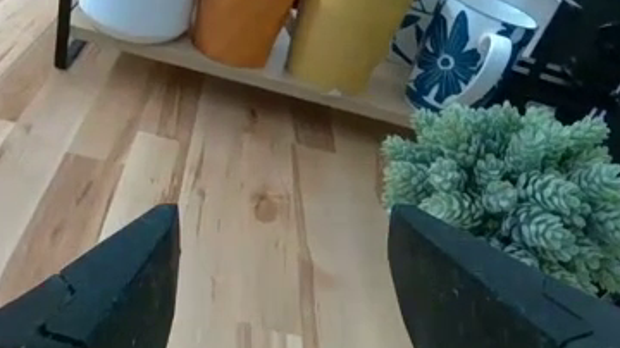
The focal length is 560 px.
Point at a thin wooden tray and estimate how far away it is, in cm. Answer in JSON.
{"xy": [381, 104], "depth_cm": 51.9}
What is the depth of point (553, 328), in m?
0.063
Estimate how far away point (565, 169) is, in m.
0.327
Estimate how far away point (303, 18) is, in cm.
49.3
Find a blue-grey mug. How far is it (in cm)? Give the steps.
Location: (481, 31)
Opposite edges: (422, 37), (504, 73)
Size in pixels = √((504 - 422)² + (73 - 37)²) = 90 px
True size ≈ 7.7 cm
Distance from the camera = focal length × true size / size in pixels = 560 × 7.7 / 90 = 47.9 cm
